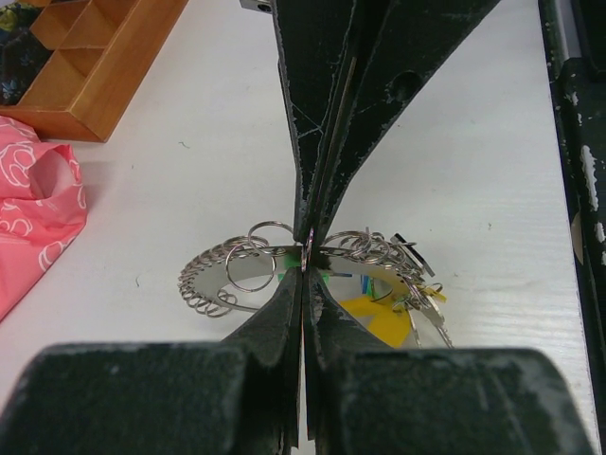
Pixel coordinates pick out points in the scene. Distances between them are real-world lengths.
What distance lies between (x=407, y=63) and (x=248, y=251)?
0.109 m

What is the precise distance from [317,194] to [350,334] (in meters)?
0.060

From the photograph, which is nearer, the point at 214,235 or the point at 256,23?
the point at 214,235

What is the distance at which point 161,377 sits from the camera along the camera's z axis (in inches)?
1.24

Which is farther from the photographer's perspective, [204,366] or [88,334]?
[88,334]

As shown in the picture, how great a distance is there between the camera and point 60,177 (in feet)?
1.069

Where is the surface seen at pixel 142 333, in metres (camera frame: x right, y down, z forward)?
(-0.124, 0.079, 0.274)

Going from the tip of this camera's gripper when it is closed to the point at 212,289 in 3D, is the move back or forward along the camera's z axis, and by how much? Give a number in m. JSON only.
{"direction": "forward", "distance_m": 0.058}

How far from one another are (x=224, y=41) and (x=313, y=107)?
0.359 meters

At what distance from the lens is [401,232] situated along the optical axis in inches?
9.78

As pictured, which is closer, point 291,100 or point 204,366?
point 204,366

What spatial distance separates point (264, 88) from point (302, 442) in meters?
0.324

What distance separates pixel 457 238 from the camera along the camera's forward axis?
0.774 feet

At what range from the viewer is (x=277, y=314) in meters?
0.095

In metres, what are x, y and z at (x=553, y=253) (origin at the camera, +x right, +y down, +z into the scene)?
(0.144, 0.016, 0.216)

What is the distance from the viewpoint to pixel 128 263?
0.308m

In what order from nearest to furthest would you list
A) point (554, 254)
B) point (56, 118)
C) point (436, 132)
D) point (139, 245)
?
point (554, 254) → point (436, 132) → point (139, 245) → point (56, 118)

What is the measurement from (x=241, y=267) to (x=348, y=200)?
0.389 feet

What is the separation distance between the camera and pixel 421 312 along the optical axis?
209 mm

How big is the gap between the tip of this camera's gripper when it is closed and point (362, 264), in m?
0.027

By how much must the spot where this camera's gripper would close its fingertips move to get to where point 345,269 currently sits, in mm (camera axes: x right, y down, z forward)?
(18, -1, 12)

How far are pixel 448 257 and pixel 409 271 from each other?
8.1 cm

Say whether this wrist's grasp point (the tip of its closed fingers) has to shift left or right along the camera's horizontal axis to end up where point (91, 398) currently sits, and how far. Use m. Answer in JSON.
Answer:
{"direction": "left", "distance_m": 0.016}

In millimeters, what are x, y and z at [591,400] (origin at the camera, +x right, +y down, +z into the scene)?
(140, 86, 182)

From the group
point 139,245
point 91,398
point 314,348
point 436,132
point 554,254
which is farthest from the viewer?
point 139,245

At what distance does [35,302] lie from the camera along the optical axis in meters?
0.319

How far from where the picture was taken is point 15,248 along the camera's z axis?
32.3 centimetres
